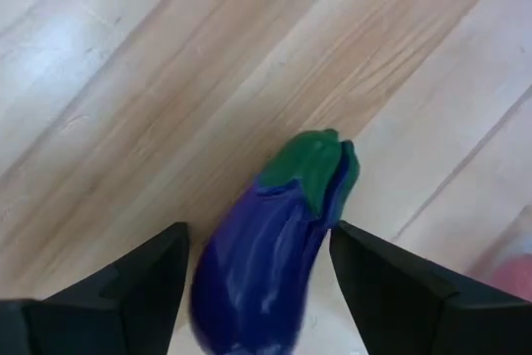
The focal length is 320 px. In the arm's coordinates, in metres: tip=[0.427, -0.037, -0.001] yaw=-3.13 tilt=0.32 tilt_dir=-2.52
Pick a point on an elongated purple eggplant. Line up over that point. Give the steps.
Elongated purple eggplant: pixel (268, 266)
Spot straight below the gripper: (256, 236)
Offset right in the picture ≈ -0.004 m
Offset up in the picture ≈ -0.002 m
Picture right, in the arm's axes = (cos(yaw), sin(yaw)) = (cos(-3.13), sin(-3.13)) = (-1.000, -0.012)
Picture up, in the arm's axes = (-sin(yaw), cos(yaw)) = (0.012, -1.000)
Move = offset right × picture right + offset up × picture up = -0.004 × (-1.000, -0.012) + (-0.002) × (0.012, -1.000) = (0.004, 0.002) m
Goal = tip + move = (0.427, -0.037) + (0.004, 0.002) = (0.431, -0.035) m
Distance to move = √(0.004² + 0.002²) = 0.004 m
Already lined up (within 0.02 m)? 0.004 < 0.02, so yes
